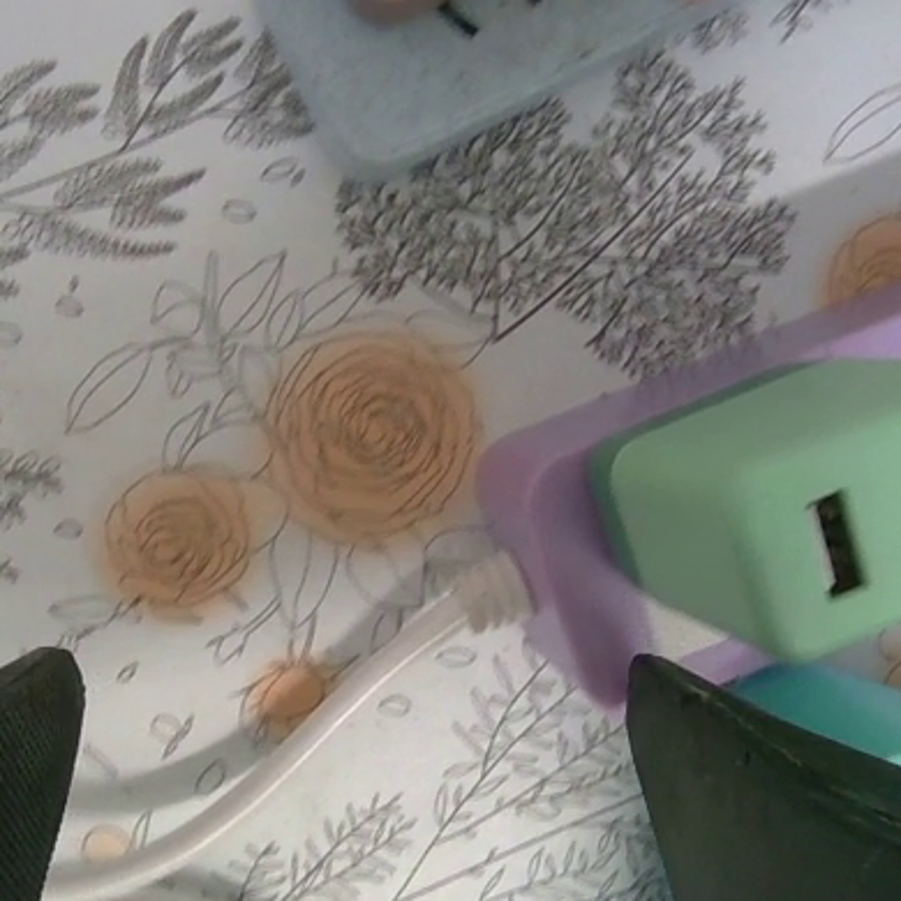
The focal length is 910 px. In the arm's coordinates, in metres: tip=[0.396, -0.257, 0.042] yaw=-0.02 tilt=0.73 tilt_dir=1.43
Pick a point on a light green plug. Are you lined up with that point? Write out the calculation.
Light green plug: pixel (821, 502)
Where the gripper would land if lowered straight down: (335, 629)
Offset right in the image ≈ 0.049 m
Offset up in the image ≈ 0.032 m
Image right, in the arm's axes = (cos(yaw), sin(yaw)) = (cos(-0.02), sin(-0.02)) = (1.000, -0.020)
Image up, in the arm's axes = (-sin(yaw), cos(yaw)) = (0.020, 1.000)
Move = offset right × image right + offset up × image up = 0.049 × (1.000, -0.020) + 0.032 × (0.020, 1.000) = (0.050, 0.031) m
New position = tip + move = (0.396, -0.257) + (0.050, 0.031) = (0.446, -0.226) m
Length of the move = √(0.050² + 0.031²) = 0.059 m
Lined up (within 0.02 m)? 0.059 ≥ 0.02, so no
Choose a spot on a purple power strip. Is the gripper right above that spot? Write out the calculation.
Purple power strip: pixel (590, 624)
Where the gripper would land if lowered straight down: (335, 629)
Offset right in the image ≈ 0.041 m
Offset up in the image ≈ 0.007 m
Image right, in the arm's axes = (cos(yaw), sin(yaw)) = (cos(-0.02), sin(-0.02)) = (1.000, -0.020)
Image up, in the arm's axes = (-sin(yaw), cos(yaw)) = (0.020, 1.000)
Move = offset right × image right + offset up × image up = 0.041 × (1.000, -0.020) + 0.007 × (0.020, 1.000) = (0.041, 0.006) m
New position = tip + move = (0.396, -0.257) + (0.041, 0.006) = (0.437, -0.251) m
Length of the move = √(0.041² + 0.006²) = 0.041 m
Lined up (within 0.02 m)? 0.041 ≥ 0.02, so no
